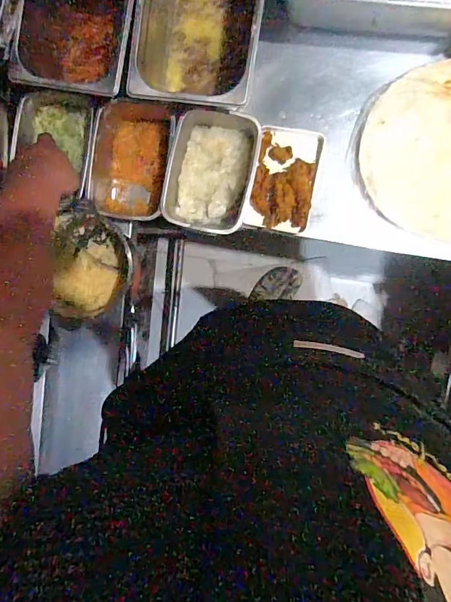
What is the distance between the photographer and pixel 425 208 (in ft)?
2.014

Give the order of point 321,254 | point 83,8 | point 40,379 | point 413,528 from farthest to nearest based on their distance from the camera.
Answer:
point 321,254, point 40,379, point 83,8, point 413,528

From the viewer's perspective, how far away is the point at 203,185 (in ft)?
2.084

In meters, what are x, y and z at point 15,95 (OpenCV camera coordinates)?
(-0.333, -0.325, 0.558)

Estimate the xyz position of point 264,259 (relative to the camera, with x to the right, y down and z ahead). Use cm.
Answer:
(14.3, -16.5, 148.6)

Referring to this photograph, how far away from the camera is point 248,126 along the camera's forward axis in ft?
1.938

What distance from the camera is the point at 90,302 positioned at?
25.71 inches

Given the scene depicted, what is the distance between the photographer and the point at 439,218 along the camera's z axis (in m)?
0.614

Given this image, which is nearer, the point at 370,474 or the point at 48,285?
the point at 370,474

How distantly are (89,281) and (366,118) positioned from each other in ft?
1.740

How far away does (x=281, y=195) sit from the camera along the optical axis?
613 millimetres

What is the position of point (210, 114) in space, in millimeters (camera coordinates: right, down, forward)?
(-25, -303, 601)

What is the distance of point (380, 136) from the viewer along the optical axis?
1.980 feet

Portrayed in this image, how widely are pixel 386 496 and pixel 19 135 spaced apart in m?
0.672

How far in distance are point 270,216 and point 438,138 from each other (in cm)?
27.9

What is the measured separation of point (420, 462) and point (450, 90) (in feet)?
1.813

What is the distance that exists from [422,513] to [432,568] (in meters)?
0.036

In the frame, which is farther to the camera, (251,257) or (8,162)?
(251,257)

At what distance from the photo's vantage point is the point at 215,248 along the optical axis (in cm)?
145.4

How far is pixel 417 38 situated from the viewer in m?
0.592

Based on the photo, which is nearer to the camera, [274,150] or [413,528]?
[413,528]

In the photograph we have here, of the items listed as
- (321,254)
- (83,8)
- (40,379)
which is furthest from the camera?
(321,254)

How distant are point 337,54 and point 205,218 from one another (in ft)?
1.161
